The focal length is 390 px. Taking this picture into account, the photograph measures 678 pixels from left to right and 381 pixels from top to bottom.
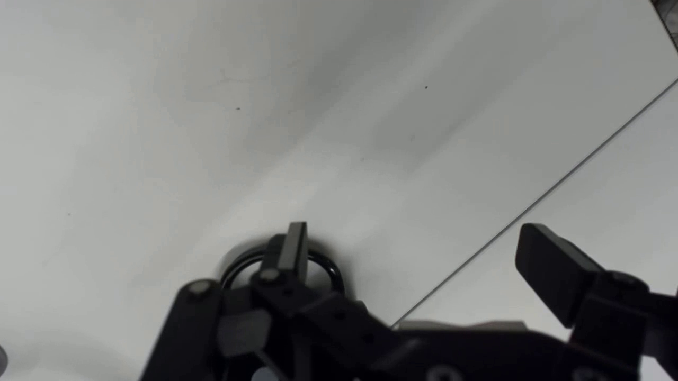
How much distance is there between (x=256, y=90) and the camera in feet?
0.698

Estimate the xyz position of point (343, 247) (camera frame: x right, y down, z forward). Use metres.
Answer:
(0.003, 0.037, 0.256)

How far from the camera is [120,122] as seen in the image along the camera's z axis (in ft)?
0.685

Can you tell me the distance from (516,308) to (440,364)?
0.257 m

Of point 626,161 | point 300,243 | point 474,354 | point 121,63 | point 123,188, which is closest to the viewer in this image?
point 474,354

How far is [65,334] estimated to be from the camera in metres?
0.247

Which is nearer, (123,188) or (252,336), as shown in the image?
(252,336)

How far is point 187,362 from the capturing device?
83 mm

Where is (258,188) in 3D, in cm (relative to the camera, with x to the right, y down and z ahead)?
(-4.9, -0.2, 23.2)

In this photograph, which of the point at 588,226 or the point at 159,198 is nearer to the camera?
the point at 159,198

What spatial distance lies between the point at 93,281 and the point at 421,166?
21.3cm

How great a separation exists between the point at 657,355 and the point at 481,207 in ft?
0.491

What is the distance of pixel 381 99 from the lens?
8.84 inches

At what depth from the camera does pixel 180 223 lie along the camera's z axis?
0.764 feet

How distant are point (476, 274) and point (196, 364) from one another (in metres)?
0.238

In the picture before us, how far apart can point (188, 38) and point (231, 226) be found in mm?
108

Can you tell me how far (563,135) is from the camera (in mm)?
250

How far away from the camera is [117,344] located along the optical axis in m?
0.256

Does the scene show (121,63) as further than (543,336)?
Yes

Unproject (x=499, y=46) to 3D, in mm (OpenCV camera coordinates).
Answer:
(92, -84, 224)

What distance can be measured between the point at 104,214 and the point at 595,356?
0.780 feet

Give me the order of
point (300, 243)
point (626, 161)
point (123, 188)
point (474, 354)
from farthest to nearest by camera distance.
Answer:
point (626, 161) → point (123, 188) → point (300, 243) → point (474, 354)

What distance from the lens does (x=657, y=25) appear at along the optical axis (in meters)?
0.231
